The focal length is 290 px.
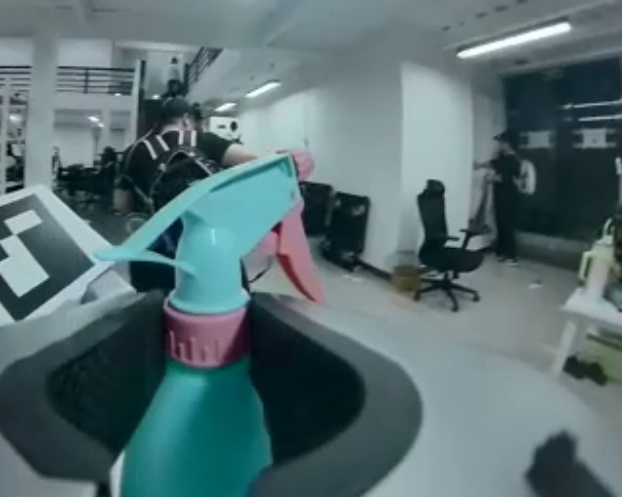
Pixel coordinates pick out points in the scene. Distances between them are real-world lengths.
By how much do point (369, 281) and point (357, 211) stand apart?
91.9cm

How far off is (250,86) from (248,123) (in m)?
0.680

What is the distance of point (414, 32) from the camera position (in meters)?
3.217

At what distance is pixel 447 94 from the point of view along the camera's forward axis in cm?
370.8

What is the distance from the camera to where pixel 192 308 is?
0.324 feet

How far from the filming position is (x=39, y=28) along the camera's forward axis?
5.155 ft

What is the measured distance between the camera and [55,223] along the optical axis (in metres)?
0.109

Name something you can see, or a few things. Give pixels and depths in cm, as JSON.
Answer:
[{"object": "pink collar", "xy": [205, 332], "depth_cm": 10.0}]

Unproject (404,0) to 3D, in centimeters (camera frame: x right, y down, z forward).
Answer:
(119.5, -243.1, 248.7)

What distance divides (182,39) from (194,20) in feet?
0.916

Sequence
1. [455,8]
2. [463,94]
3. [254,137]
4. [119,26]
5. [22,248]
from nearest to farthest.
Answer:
[22,248] → [119,26] → [455,8] → [463,94] → [254,137]

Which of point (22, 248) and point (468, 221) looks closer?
point (22, 248)

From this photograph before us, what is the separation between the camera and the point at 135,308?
85 millimetres

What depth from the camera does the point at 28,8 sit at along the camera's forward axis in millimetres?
1349

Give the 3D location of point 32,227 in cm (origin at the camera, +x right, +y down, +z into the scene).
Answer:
(-12.4, -0.1, 9.7)

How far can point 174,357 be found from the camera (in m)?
0.102

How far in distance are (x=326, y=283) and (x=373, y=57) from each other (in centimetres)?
292.2

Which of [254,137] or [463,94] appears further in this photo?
[254,137]
